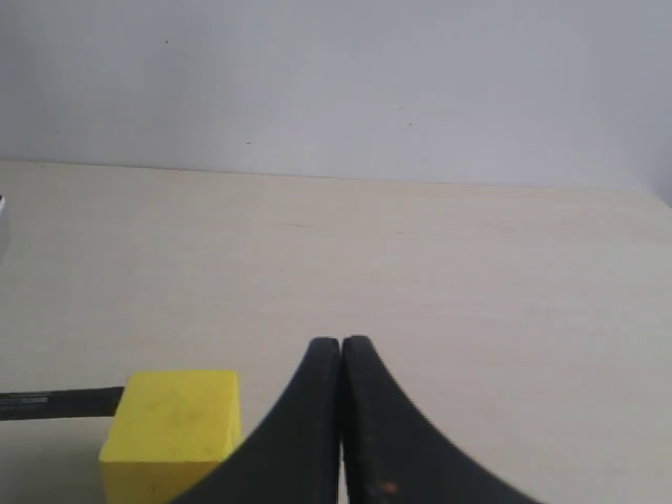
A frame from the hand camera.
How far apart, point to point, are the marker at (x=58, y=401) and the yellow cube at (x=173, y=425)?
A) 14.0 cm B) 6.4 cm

B)

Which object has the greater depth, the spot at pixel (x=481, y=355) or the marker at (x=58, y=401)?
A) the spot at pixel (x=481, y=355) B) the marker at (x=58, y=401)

A)

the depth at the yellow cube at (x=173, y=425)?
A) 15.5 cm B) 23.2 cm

B)

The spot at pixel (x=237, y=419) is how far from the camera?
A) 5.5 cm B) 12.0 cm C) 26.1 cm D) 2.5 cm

C)

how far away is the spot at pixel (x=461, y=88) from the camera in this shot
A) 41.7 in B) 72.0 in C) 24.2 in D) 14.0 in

C)

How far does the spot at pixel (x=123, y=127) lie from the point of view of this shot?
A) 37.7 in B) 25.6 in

B)

